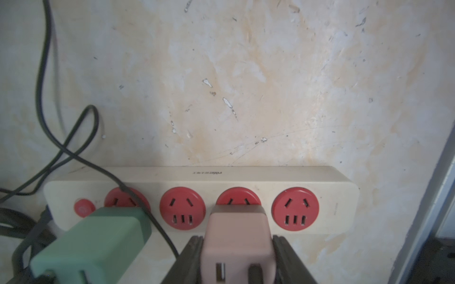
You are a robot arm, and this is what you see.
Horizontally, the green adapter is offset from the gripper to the left.
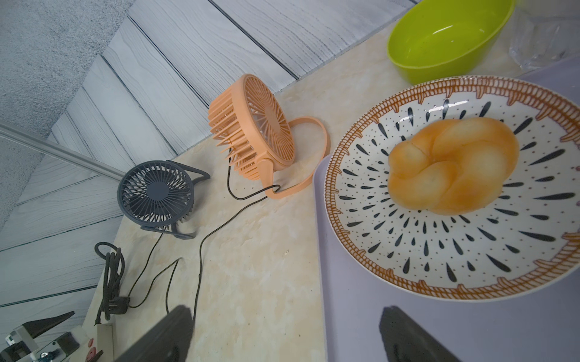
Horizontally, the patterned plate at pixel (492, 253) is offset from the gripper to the right.
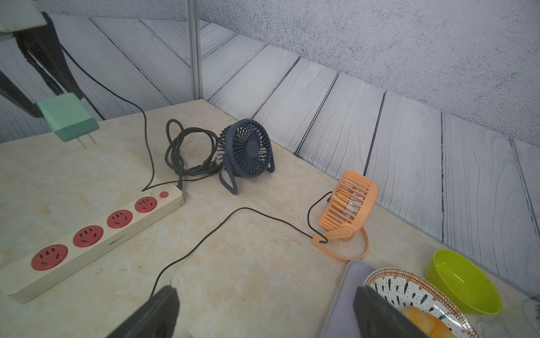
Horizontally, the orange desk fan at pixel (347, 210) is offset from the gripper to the right.
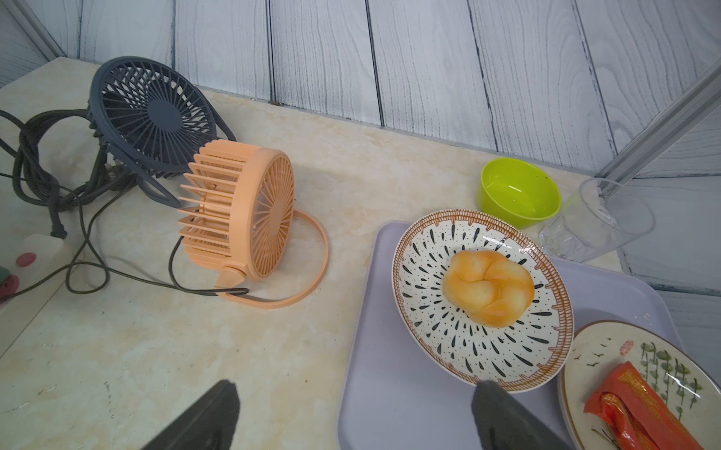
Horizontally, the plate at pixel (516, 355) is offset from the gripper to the right.
